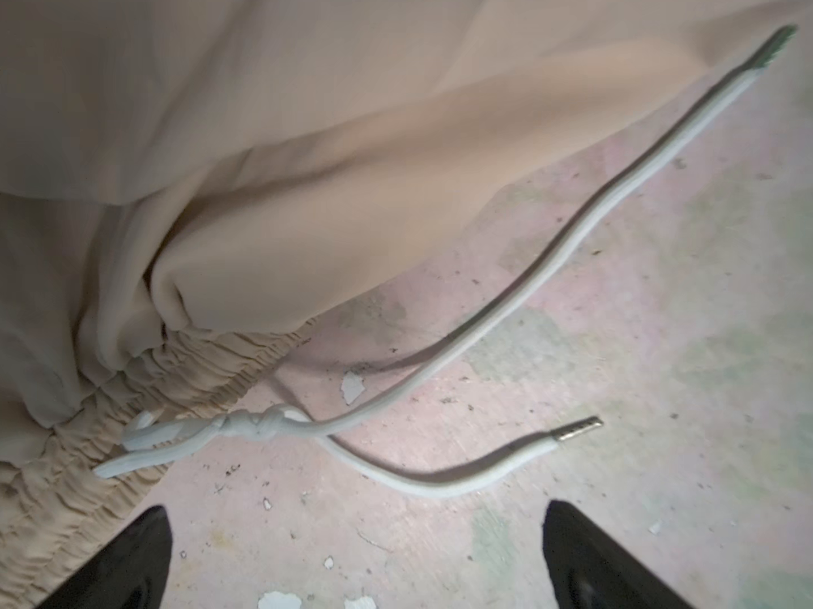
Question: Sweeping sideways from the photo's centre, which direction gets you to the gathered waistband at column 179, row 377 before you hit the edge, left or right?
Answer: left

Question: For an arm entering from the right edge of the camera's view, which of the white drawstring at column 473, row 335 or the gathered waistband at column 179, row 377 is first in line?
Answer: the white drawstring

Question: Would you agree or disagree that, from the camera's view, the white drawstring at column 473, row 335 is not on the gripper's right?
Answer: disagree

